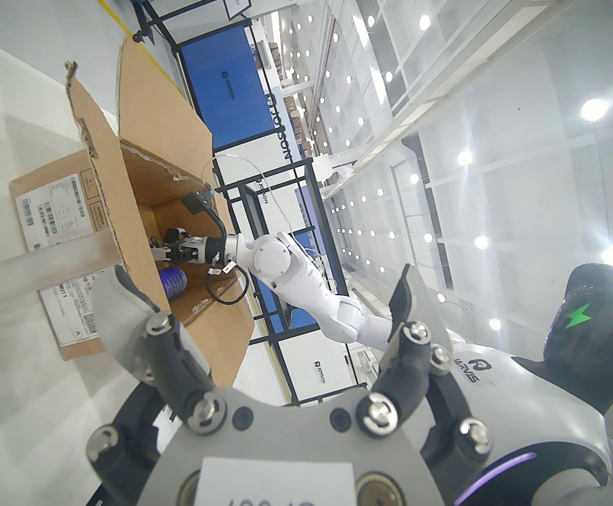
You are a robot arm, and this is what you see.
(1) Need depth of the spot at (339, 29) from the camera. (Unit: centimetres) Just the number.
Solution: 432.3
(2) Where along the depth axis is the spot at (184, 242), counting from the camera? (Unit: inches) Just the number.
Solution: 17.0
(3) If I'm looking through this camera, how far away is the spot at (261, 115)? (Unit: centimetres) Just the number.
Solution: 310.4
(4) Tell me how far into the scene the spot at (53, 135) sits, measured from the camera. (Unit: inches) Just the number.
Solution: 12.8
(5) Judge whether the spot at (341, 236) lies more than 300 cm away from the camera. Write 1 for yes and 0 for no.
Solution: 1
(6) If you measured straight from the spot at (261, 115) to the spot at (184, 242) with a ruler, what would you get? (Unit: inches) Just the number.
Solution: 129.9
